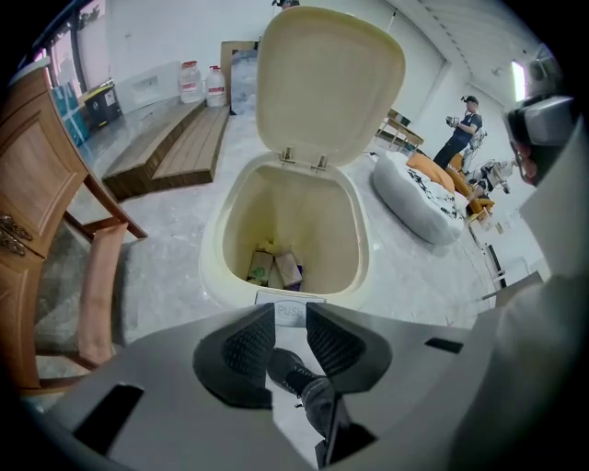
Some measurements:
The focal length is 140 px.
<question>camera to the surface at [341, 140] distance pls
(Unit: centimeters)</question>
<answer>It's about 20.9 cm away.</answer>
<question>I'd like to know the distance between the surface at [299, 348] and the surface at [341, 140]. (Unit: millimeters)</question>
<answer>They're about 610 mm apart.</answer>
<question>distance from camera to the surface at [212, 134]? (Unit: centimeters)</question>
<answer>About 82.4 cm.</answer>
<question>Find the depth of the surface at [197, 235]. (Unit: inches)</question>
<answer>21.5 in.</answer>
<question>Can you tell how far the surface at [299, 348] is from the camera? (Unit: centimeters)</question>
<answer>That's 41.8 cm.</answer>
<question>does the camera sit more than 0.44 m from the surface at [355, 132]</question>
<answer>no</answer>
